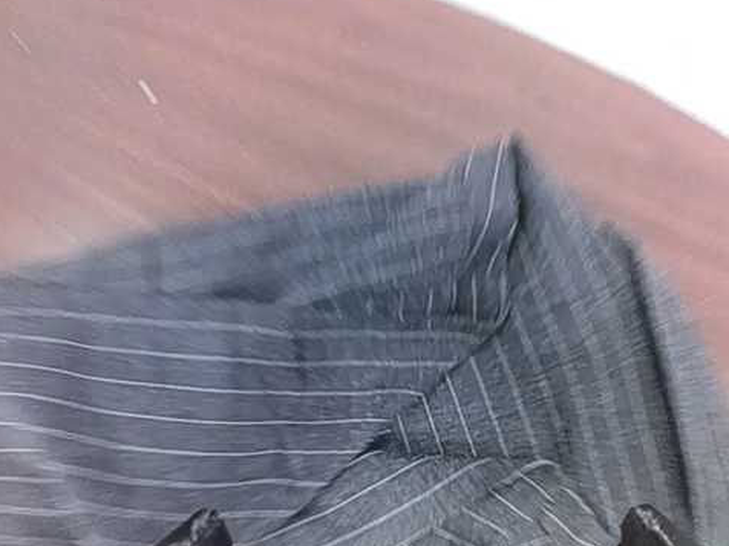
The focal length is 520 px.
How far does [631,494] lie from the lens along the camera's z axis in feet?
0.630

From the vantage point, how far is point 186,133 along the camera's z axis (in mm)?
235

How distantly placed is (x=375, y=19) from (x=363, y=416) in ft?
0.680

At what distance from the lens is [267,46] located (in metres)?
0.254

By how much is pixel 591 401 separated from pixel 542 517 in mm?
55

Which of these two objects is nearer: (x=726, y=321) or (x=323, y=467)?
(x=323, y=467)

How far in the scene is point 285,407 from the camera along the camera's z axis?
199mm

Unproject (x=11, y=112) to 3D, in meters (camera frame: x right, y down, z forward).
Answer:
(-0.200, -0.088, 0.236)

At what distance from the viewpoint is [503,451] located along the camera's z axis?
0.197m

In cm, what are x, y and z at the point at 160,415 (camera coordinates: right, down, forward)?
(-8.4, 5.7, 19.5)

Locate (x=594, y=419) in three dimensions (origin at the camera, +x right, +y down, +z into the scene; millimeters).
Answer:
(98, 64, 202)

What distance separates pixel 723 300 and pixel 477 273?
13.7 cm

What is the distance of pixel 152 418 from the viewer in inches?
7.67

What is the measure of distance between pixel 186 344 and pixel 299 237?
2.60 inches

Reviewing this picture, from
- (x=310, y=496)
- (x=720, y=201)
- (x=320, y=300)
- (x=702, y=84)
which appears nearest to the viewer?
(x=310, y=496)

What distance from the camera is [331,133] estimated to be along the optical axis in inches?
9.39

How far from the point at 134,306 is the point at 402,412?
12.1 cm

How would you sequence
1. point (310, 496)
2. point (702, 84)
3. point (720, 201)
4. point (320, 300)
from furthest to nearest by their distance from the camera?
point (702, 84) > point (720, 201) > point (320, 300) > point (310, 496)

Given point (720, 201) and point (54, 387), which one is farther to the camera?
point (720, 201)

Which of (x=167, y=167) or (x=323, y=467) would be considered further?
(x=167, y=167)

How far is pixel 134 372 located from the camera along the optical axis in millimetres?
200

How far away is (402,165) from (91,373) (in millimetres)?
166

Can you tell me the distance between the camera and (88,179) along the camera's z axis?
0.226 meters
